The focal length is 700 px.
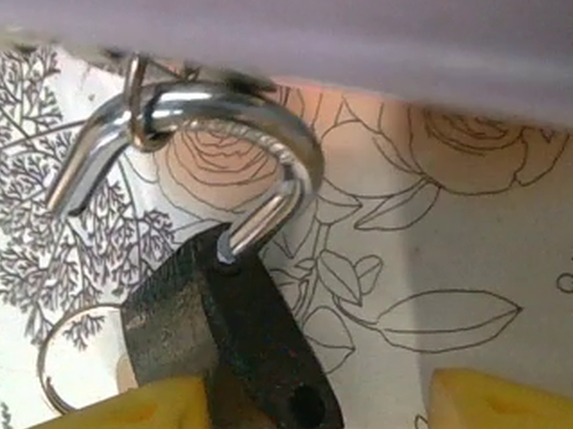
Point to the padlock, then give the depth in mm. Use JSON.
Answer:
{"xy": [225, 341], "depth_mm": 100}

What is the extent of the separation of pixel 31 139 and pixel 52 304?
3.4cm

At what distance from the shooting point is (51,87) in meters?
0.140

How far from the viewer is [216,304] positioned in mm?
103

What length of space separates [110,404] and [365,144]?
49mm

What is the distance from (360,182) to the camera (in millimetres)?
103

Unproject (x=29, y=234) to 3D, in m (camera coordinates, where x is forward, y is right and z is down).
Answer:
(0.144, -0.052, 0.004)

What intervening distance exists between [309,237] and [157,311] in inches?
1.05

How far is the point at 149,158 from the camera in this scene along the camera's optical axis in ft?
0.413

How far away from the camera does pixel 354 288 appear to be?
0.104 m

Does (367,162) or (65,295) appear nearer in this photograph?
(367,162)

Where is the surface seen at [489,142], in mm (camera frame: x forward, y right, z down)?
(93, 27, -10)

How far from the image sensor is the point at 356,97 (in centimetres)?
10.3

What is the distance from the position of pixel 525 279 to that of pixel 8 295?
10.5 cm

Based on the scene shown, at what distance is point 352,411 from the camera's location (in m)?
0.105

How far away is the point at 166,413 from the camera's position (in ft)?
0.270

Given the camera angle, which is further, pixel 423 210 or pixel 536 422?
pixel 423 210

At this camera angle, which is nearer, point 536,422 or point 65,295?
point 536,422
